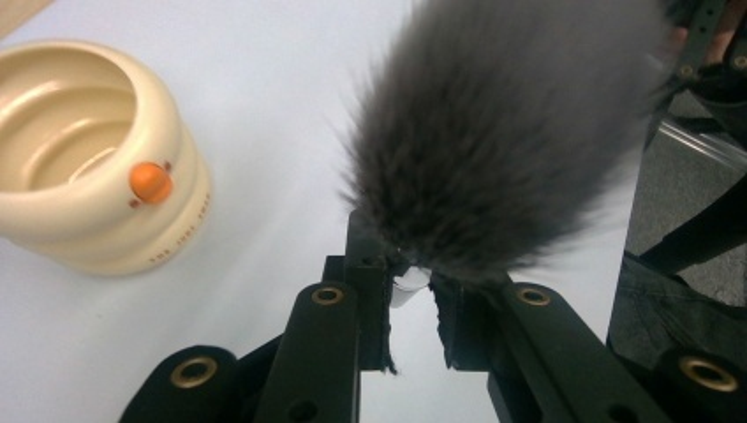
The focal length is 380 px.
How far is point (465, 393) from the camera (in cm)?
24.2
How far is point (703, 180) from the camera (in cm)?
122.4
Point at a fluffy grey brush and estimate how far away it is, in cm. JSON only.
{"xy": [501, 118], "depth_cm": 6.2}
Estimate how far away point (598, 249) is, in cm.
29.8
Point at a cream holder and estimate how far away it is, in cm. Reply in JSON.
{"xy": [104, 180], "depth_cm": 16.1}
